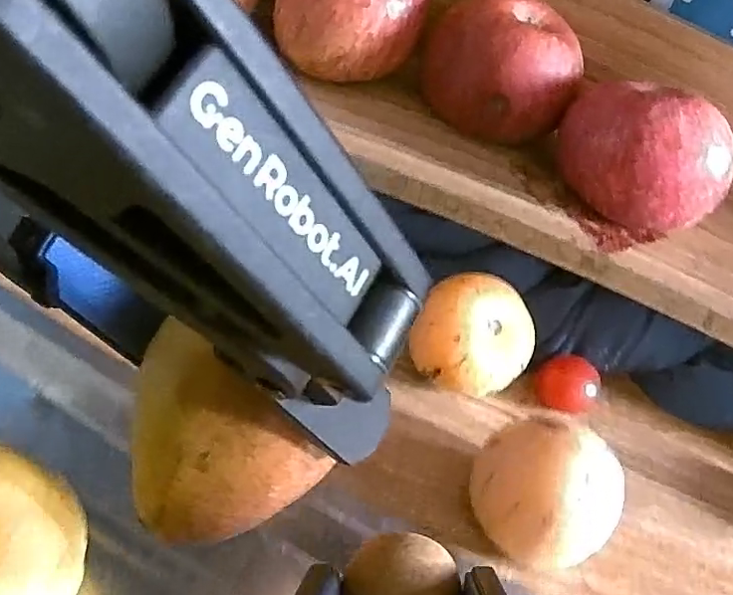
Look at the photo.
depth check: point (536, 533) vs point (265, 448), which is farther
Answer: The more distant is point (536, 533).
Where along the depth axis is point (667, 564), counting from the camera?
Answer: The depth is 24.6cm.
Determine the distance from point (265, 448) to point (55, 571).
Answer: roughly 7.8cm
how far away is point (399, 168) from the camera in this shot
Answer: 28.1cm.
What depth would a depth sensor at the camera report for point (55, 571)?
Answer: 16.6cm from the camera.
